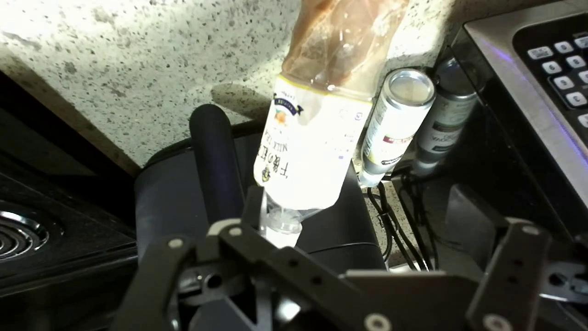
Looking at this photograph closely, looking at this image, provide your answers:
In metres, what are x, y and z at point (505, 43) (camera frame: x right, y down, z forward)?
(0.164, -0.096, 0.263)

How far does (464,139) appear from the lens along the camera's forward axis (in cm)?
38.4

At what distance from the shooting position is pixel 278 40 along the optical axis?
27.7cm

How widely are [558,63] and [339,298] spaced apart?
0.883 feet

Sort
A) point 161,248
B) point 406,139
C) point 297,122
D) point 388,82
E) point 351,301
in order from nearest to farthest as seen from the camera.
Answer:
1. point 351,301
2. point 161,248
3. point 297,122
4. point 388,82
5. point 406,139

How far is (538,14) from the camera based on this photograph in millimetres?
272

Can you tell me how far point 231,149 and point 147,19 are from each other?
4.31 inches

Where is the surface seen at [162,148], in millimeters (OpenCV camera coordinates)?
(-148, -20, 372)

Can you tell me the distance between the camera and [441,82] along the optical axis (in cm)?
33.6

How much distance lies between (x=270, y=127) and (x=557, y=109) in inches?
7.76

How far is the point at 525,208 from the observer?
262mm

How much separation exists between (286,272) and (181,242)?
3.9 cm

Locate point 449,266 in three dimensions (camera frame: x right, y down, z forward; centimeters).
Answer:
(23.0, 15.2, 50.7)

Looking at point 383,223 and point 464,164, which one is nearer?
point 464,164

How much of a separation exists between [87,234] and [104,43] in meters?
0.248

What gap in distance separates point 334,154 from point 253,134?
5.66 inches

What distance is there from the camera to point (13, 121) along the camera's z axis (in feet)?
0.835

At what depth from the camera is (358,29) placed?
208 mm

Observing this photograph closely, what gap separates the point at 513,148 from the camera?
0.254 metres

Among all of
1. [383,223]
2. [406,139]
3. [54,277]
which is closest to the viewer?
[406,139]

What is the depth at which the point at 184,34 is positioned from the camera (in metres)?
0.251

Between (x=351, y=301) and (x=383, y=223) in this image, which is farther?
(x=383, y=223)

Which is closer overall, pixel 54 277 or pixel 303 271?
pixel 303 271
